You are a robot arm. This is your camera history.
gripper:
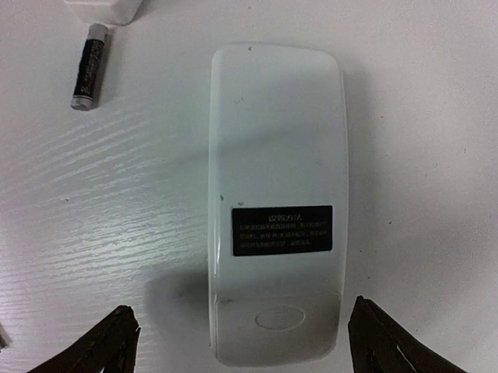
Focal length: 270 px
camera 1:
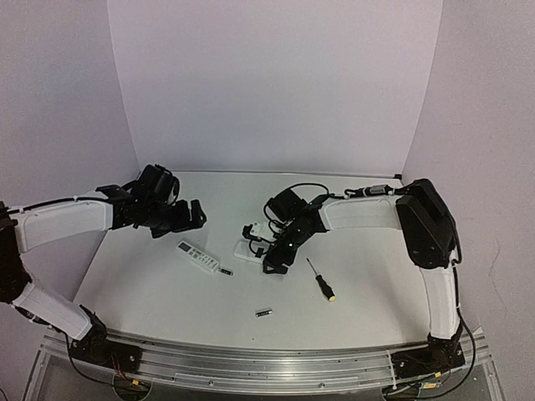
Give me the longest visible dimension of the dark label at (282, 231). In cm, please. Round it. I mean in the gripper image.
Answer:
About 4 cm.
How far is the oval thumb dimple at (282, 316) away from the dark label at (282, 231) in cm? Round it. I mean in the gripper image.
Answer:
I get 3 cm.
